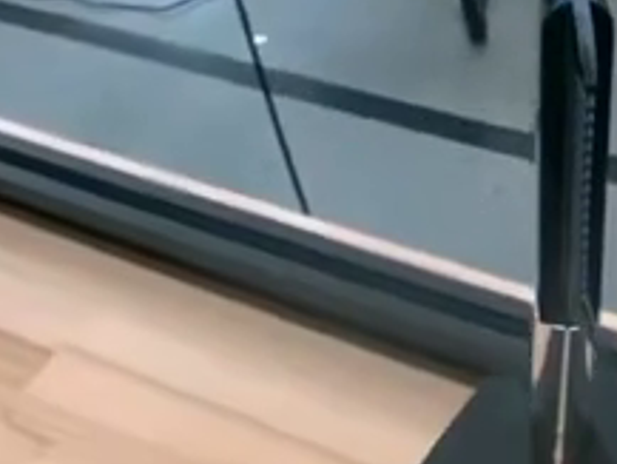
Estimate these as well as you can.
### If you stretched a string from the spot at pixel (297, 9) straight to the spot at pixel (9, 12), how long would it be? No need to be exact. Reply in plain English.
It comes to 0.7 m.

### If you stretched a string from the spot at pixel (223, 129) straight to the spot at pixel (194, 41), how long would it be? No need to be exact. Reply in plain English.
It comes to 0.3 m.

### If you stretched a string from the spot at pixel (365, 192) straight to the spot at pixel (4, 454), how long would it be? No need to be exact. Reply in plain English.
It comes to 1.4 m.

